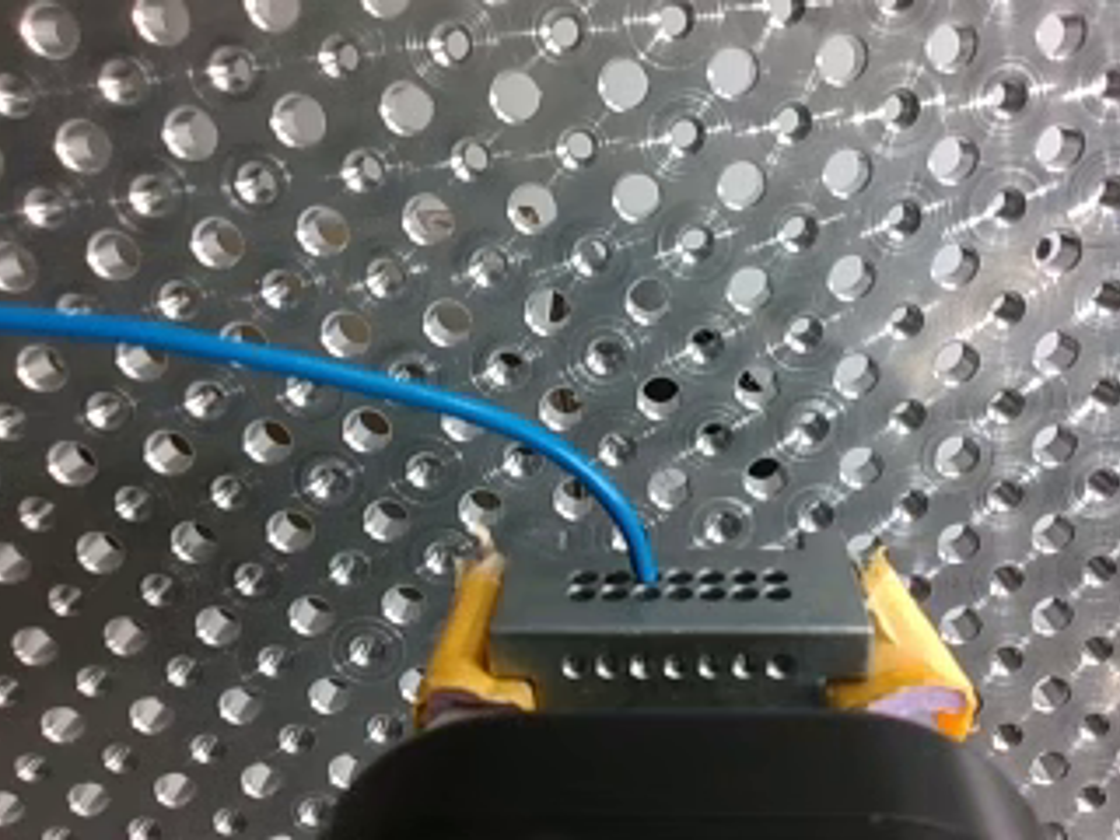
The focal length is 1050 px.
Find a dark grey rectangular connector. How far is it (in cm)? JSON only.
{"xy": [747, 628], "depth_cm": 12.0}
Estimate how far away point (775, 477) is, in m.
0.222
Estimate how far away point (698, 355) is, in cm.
21.2
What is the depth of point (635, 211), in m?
0.202
